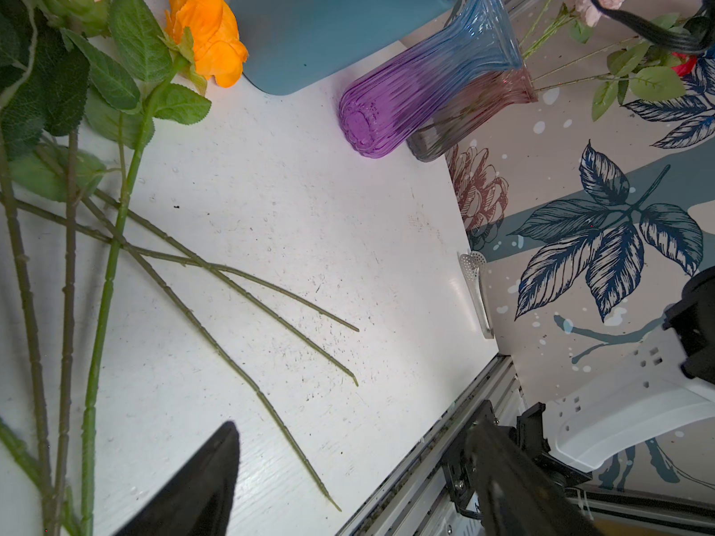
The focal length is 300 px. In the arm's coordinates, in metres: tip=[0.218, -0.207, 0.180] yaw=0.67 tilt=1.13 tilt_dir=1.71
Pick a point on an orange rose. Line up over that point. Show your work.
Orange rose: at (220, 52)
Going straight down, the gripper lands at: (161, 424)
Error right in the picture ≈ -0.033 m, after correcting for the viewing angle (in raw pixels, the point is right of the landing spot)
Error up in the picture ≈ 0.269 m
Picture right, in the arm's axes = (cos(yaw), sin(yaw)) = (cos(0.67), sin(0.67)) = (0.784, 0.621)
Picture up, in the arm's axes = (-sin(yaw), cos(yaw)) = (-0.621, 0.784)
Move = error right · picture right + error up · picture up = -0.033 · (0.784, 0.621) + 0.269 · (-0.621, 0.784) = (-0.193, 0.190) m
Goal = tip + move = (0.218, -0.207) + (-0.193, 0.190) = (0.025, -0.017) m
Length of the move = √((-0.193)² + 0.190²) = 0.271 m
Lined up to begin with (within 0.02 m)? 0.271 ≥ 0.02, so no
